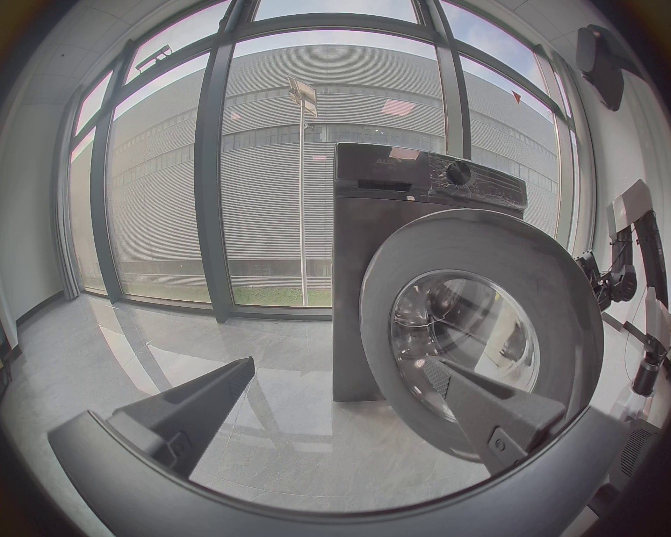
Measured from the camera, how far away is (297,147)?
2.965 feet

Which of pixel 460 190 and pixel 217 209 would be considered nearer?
pixel 460 190

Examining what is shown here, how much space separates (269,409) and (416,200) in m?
0.829

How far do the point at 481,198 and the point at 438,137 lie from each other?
2.778 feet

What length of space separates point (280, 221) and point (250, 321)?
0.676 metres

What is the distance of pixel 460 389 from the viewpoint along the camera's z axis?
6.2 cm

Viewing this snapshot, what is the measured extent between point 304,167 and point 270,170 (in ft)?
0.664

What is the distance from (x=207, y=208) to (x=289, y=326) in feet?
2.814

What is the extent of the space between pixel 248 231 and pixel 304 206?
0.381 meters

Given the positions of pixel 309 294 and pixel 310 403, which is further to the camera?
pixel 309 294

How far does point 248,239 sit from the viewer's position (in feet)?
3.496

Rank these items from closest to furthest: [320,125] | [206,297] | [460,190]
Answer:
[460,190] → [320,125] → [206,297]

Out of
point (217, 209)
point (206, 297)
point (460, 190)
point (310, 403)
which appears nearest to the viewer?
point (460, 190)

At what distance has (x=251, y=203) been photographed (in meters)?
1.001

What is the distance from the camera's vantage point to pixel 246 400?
58.0 centimetres

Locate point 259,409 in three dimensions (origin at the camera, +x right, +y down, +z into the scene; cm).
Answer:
(-28.5, 53.5, 55.2)

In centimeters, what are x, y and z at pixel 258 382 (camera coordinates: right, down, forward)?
(-33.1, 49.4, 67.1)

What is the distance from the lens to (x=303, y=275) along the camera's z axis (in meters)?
1.131

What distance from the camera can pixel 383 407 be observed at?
1.886ft

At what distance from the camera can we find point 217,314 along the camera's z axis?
3.442 ft

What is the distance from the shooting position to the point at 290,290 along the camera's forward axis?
1167mm

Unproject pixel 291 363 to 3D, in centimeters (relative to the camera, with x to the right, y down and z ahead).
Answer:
(-20.4, 45.6, 79.7)

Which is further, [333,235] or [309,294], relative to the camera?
[309,294]
